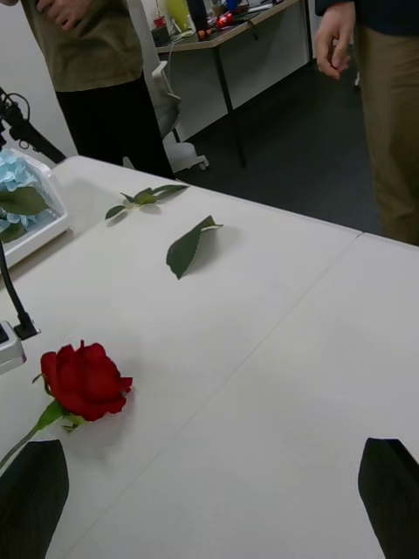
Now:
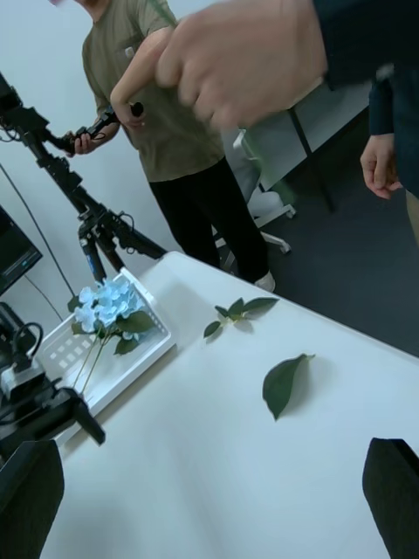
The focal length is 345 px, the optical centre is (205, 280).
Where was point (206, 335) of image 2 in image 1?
[108, 217]
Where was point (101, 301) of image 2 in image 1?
out of view
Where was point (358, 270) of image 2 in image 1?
hidden
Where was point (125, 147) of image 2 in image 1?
[25, 52]
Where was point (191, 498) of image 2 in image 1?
hidden
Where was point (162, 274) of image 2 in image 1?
[62, 174]
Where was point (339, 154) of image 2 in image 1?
[255, 116]
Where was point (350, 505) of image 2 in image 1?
[249, 334]
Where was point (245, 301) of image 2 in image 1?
[153, 188]
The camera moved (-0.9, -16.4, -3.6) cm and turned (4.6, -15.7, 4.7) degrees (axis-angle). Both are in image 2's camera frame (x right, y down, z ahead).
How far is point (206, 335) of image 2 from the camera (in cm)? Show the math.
Same point in image 1: (108, 217)
Lens distortion: small
Without the rotation = (108, 217) rotated by (-4.6, 15.7, -4.7) degrees = (202, 251)
Shift in y = 251 - 335 = -84 px
Pixels from centre = 251 - 280 = -29 px
Depth = (focal length × move down - pixels from centre × move ahead) / shift = (345 × (-16.4) - (-29) × (-3.6)) / (-84) = (-5658 - 104.4) / (-84) = -5762.4 / (-84) = 68.6 cm
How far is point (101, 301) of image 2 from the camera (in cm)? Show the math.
Same point in image 1: out of view, so can't triangulate
Depth ≈ 71.8 cm
